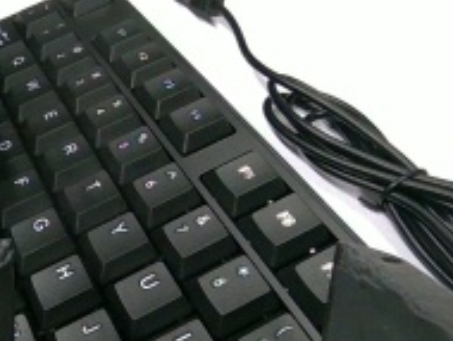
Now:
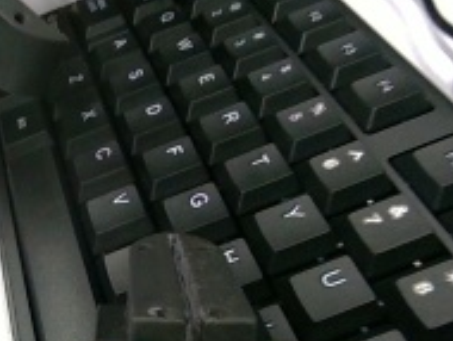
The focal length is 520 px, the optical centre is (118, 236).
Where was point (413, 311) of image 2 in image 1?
[211, 302]
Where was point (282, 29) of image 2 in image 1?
[117, 68]
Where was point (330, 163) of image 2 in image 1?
[150, 183]
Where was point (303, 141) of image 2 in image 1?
[130, 166]
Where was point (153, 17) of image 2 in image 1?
[7, 61]
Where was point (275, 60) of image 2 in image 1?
[109, 96]
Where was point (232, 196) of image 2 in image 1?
[70, 218]
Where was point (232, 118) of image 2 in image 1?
[71, 148]
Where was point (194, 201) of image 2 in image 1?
[36, 225]
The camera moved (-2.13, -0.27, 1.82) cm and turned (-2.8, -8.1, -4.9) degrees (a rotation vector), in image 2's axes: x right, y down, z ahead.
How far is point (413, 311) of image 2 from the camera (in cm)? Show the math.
Same point in image 1: (211, 302)
Lens distortion: small
Without the rotation = (211, 302) rotated by (2.8, 8.1, 4.9) degrees = (283, 289)
Disparity in x = 283 - 413 = -130 px
Pixels from centre = 283 - 118 = 165 px
Depth = (focal length * move right - pixels from centre * move ahead) / disparity = (520 * (-2.13) - 165 * 1.82) / (-130) = (-1107.6 - 300.3) / (-130) = -1407.9 / (-130) = 10.8 cm
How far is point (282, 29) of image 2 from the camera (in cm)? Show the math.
Same point in image 1: (117, 68)
Lens distortion: small
Without the rotation = (117, 68) rotated by (2.8, 8.1, 4.9) degrees = (208, 41)
Disparity in x = 208 - 282 = -74 px
Pixels from centre = 208 - 118 = 90 px
Depth = (focal length * move right - pixels from centre * move ahead) / disparity = (520 * (-2.13) - 90 * 1.82) / (-74) = (-1107.6 - 163.8) / (-74) = -1271.4 / (-74) = 17.2 cm
